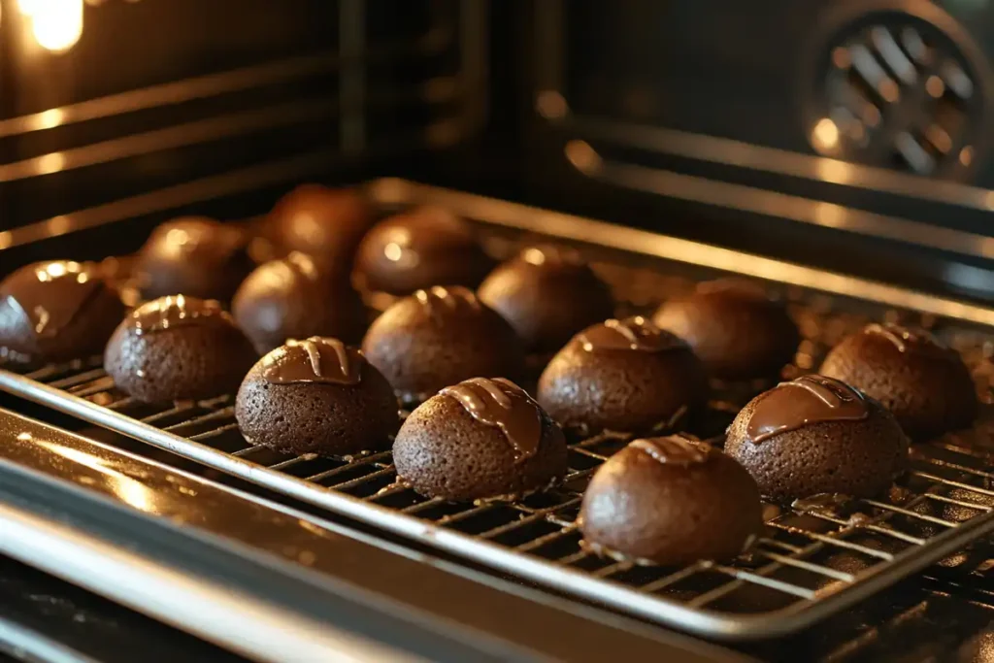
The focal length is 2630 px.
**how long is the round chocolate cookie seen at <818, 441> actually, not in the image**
roughly 5.5 cm

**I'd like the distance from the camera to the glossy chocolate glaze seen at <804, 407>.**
roughly 81.4 cm

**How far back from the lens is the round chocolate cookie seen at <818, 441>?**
roughly 80.9 cm

